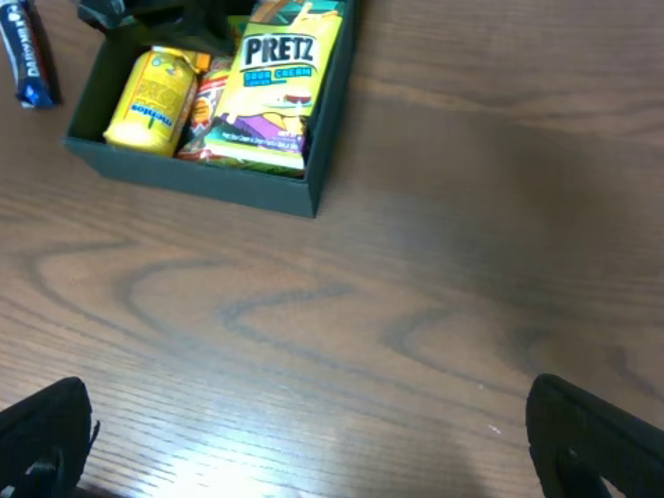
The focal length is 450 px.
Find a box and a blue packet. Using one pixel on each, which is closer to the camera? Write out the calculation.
Box: at (264, 191), depth: about 35.4 cm
Blue packet: at (33, 76), depth: about 42.8 cm
Compare the depths: 35.4 < 42.8
Answer: box
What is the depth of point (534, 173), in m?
0.39
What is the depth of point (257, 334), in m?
0.37
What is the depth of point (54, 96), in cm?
44.7
